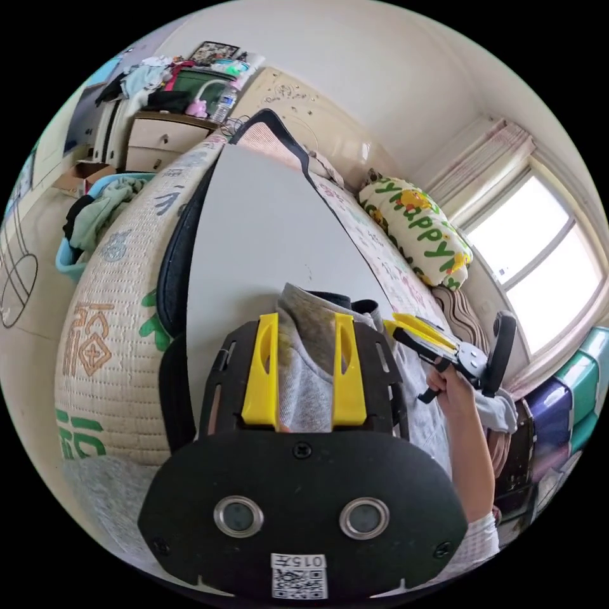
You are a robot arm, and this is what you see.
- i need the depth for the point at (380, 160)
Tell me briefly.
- Roughly 1352 mm.
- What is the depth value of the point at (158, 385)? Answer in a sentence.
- The depth is 112 mm.
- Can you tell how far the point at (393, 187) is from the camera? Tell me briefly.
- Estimated at 1087 mm.
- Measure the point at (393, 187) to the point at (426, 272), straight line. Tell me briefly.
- Around 705 mm.
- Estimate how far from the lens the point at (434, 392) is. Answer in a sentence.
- Its depth is about 238 mm.
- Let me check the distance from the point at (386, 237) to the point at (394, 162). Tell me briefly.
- Just about 1186 mm.
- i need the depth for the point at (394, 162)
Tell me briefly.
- About 1376 mm from the camera.
